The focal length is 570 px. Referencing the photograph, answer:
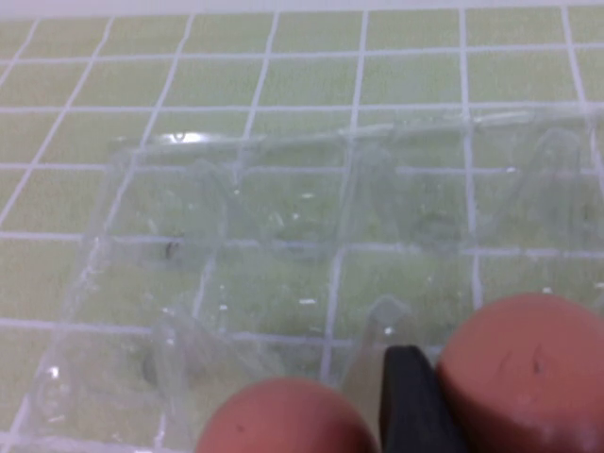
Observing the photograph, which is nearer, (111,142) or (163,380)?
(163,380)

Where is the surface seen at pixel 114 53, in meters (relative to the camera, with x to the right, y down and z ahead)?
(-0.100, -0.101, 0.313)

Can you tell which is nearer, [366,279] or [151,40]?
[366,279]

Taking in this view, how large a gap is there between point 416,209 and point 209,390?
0.344ft

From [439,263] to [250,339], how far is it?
0.243 ft

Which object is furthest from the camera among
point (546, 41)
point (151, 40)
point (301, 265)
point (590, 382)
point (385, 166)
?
point (151, 40)

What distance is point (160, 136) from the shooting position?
0.27 meters

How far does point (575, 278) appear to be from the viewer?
0.667ft

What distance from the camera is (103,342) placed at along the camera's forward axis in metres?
0.20

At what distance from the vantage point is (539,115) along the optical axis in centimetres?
25.4

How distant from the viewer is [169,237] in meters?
0.23

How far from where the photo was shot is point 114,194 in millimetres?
247

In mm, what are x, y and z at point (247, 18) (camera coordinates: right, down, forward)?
(-29, -123, 321)

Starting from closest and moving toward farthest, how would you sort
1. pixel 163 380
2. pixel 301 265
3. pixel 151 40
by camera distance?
pixel 163 380
pixel 301 265
pixel 151 40

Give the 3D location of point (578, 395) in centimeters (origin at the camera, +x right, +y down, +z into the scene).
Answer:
(4.9, 2.8, 10.1)

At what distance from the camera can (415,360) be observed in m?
0.11

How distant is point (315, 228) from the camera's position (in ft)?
0.74

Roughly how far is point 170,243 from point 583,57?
0.21m

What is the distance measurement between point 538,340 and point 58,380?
0.510 ft

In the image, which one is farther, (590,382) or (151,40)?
(151,40)

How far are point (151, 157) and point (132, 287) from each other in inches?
2.78

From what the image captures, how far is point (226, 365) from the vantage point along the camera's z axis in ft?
0.63

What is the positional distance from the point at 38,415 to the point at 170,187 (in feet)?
0.34
